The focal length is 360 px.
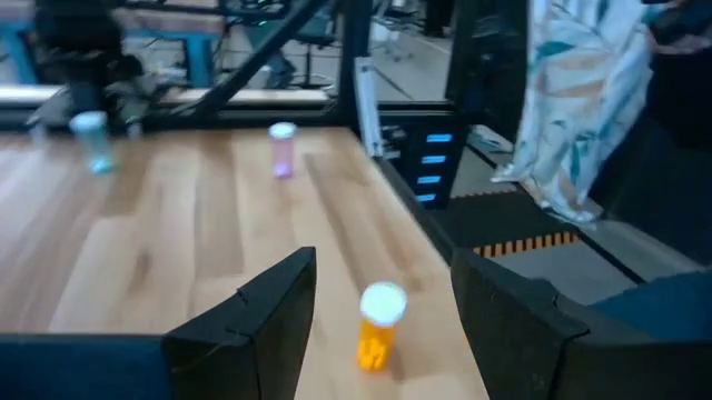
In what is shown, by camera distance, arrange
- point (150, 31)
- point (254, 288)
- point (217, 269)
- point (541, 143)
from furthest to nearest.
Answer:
point (541, 143) → point (150, 31) → point (217, 269) → point (254, 288)

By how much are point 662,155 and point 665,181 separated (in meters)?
0.14

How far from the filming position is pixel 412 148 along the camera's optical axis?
0.65 m

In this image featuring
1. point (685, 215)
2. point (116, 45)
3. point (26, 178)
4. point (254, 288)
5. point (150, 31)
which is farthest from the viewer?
point (685, 215)

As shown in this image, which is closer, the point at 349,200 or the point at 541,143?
the point at 349,200

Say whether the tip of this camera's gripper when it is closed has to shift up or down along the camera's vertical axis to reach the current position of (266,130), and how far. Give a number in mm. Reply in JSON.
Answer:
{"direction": "up", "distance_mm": 131}

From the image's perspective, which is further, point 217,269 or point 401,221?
point 401,221

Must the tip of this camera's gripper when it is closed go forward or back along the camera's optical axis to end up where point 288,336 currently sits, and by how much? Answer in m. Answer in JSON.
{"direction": "back", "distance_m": 0.034}

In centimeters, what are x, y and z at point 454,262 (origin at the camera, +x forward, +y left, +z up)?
(10.4, -2.8, -1.7)

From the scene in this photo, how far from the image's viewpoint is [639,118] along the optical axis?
198.9 centimetres

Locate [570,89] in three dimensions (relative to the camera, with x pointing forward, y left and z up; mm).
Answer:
(2078, -1233, 662)

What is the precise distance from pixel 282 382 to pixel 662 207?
247.2 centimetres

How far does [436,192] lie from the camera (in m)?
0.72

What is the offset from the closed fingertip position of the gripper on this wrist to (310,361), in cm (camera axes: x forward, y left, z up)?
(13.8, 4.3, -9.0)

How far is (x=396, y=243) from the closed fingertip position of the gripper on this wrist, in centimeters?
25.6

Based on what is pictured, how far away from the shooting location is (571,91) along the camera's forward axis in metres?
2.07

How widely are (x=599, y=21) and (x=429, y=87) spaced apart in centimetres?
181.7

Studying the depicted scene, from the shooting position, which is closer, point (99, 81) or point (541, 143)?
point (99, 81)

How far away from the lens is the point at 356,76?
0.54 metres

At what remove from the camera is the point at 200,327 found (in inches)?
2.36

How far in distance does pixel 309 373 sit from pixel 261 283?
189mm

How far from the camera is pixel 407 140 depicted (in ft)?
2.10

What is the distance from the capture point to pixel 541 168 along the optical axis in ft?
7.51

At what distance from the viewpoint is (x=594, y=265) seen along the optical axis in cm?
175.2

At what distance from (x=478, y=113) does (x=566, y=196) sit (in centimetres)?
184.4

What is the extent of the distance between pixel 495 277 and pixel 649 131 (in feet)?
8.04

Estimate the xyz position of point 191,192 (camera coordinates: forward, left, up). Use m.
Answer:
(0.396, 0.183, 0.011)
